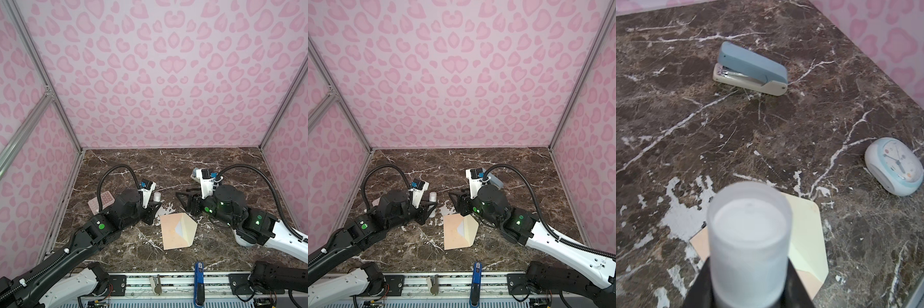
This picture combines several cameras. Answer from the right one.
What is the length of the blue stapler located at (752, 70) at its widest or tallest, whichever is longer? Reply in plain English.
=> Somewhere around 0.142 metres.
Estimate the true distance between the blue stapler located at (752, 70) and the white clock located at (895, 165). Reply in plain English.
=> 0.309 metres
From where this photo was taken, how far away is the blue stapler located at (752, 70)? Reply in plain English.
=> Maybe 0.420 metres.
